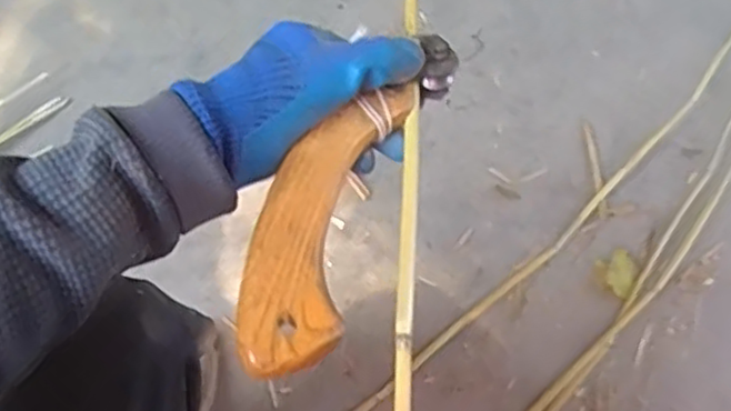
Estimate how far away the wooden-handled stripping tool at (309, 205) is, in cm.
42.8
